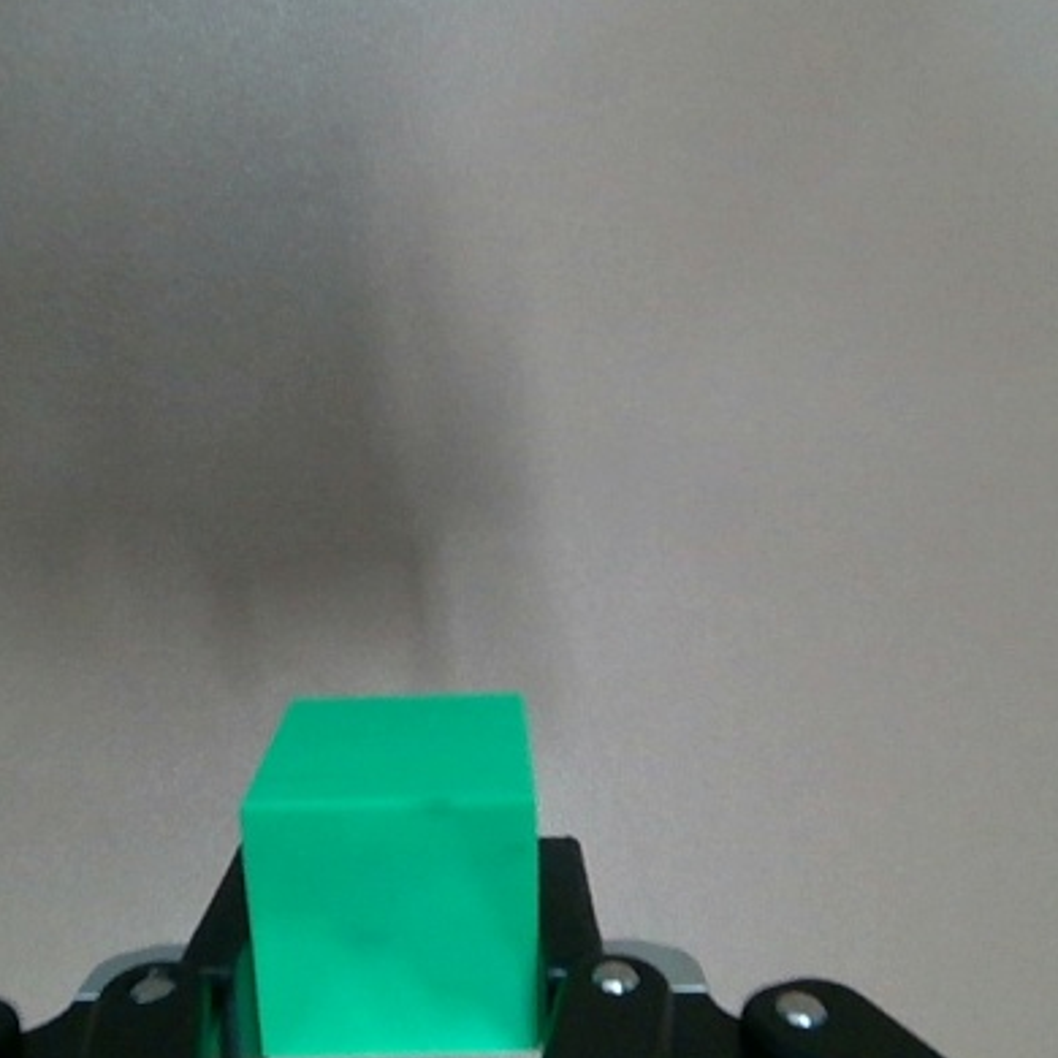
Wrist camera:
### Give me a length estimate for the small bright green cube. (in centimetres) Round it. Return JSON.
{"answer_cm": 5}

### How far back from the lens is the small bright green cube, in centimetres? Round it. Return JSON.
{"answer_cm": 12}

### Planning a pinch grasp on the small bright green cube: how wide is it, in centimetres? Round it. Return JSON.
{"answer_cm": 3}

